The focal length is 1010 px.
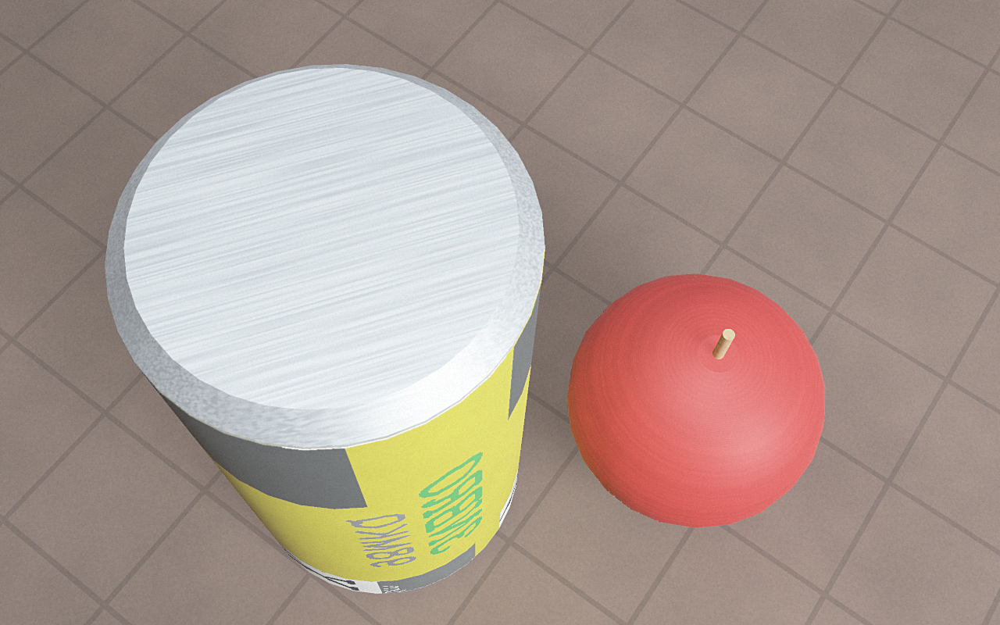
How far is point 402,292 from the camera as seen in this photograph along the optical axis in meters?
0.14

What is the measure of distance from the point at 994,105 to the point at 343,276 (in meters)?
0.25

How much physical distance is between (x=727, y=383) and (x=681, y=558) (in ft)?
0.20

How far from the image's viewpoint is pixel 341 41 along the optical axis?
1.046 ft

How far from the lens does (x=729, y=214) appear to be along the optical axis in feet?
0.97

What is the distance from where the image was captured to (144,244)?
0.15m

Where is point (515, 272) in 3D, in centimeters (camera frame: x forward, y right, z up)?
(14.8, 0.2, 0.6)

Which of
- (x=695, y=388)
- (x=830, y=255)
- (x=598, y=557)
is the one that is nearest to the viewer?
(x=695, y=388)

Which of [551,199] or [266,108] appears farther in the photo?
[551,199]

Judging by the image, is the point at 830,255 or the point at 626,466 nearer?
the point at 626,466

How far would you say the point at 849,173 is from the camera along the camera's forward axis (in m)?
0.30

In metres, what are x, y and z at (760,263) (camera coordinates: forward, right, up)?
(0.288, 0.074, 0.014)

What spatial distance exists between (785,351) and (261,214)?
12.2 centimetres

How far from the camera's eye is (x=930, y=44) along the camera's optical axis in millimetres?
323

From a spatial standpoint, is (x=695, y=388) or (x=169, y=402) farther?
(x=695, y=388)

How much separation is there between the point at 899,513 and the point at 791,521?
0.092 ft

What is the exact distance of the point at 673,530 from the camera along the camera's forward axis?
0.834 feet

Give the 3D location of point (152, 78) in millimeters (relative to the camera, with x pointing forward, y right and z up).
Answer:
(311, -107, 72)

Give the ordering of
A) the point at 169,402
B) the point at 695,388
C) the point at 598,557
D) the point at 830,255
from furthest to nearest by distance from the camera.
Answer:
the point at 830,255 > the point at 598,557 > the point at 695,388 > the point at 169,402

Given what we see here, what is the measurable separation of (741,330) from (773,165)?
10.0cm

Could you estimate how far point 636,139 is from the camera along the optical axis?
305mm

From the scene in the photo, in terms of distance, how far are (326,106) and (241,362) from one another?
44mm

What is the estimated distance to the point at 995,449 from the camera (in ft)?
0.87
